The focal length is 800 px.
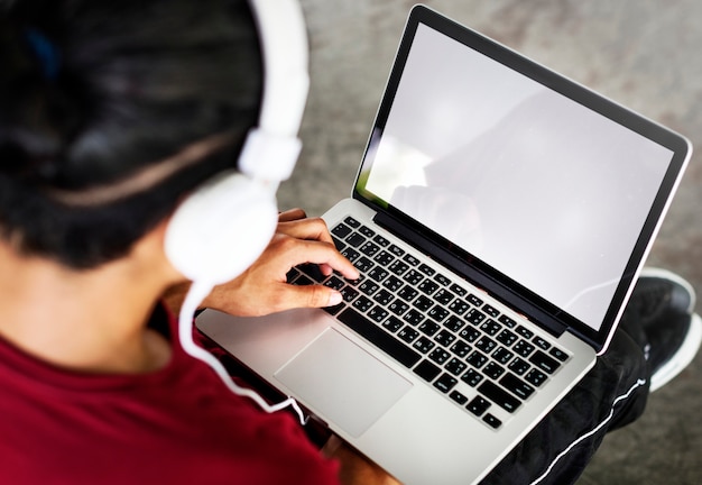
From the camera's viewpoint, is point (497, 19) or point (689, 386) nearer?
point (689, 386)

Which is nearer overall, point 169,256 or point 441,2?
point 169,256

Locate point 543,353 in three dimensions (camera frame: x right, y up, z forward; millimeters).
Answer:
(252, -145, 1053)

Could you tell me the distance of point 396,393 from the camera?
101 cm

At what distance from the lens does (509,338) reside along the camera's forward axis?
1070mm

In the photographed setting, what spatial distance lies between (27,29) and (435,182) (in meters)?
0.67

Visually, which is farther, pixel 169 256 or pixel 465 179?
pixel 465 179

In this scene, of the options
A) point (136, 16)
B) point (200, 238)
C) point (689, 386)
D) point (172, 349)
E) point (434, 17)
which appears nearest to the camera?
point (136, 16)

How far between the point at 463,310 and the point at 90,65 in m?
0.67

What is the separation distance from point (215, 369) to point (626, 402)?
67 centimetres

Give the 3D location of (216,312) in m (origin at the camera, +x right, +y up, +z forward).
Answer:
(-0.18, -0.09, 1.09)

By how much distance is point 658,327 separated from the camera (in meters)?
1.51

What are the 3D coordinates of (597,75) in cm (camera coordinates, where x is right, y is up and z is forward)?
(65, 44, 211)

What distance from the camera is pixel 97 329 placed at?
0.72 m

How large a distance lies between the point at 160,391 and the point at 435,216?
532 mm

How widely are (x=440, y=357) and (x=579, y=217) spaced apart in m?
0.25

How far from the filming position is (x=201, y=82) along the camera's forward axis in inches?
22.8

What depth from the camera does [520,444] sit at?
1.03 metres

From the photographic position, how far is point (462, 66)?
3.48 ft

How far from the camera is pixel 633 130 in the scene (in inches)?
37.1

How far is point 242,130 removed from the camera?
2.16ft

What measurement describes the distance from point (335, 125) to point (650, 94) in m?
0.82

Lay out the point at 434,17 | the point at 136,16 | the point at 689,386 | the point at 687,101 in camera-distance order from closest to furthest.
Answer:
the point at 136,16
the point at 434,17
the point at 689,386
the point at 687,101
